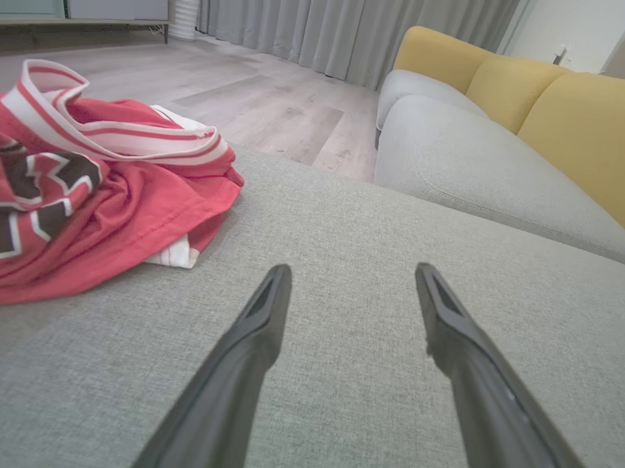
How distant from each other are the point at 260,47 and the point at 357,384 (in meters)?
3.876

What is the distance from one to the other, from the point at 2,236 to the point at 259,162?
26.0 cm

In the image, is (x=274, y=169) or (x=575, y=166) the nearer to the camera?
(x=274, y=169)

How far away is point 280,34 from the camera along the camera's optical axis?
3.337 metres

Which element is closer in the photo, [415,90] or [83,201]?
[83,201]

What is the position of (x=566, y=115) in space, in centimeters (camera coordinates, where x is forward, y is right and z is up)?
(109.8, 95.8, 45.5)

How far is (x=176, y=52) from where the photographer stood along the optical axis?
2417 mm

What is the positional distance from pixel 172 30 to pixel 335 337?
3.285 metres

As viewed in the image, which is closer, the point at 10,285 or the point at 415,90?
the point at 10,285

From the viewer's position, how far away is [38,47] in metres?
1.763

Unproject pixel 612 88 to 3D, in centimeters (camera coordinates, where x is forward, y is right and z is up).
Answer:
(93.2, 98.9, 49.1)

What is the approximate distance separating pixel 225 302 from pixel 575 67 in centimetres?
230.4

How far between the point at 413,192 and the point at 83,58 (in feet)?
6.525

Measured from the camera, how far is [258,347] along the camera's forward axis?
7.8cm

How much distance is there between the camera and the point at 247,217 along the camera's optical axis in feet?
0.905

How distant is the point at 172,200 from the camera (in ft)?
0.720

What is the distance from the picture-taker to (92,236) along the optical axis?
7.43 inches

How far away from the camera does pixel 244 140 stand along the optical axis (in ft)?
4.602

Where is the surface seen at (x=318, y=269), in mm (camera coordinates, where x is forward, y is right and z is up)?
(238, 5, -26)

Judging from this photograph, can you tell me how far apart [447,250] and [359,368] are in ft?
0.557

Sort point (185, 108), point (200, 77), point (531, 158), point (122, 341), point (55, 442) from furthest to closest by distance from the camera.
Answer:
point (200, 77) → point (185, 108) → point (531, 158) → point (122, 341) → point (55, 442)

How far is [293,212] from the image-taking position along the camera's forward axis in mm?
296

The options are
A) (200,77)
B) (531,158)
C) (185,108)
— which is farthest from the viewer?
(200,77)
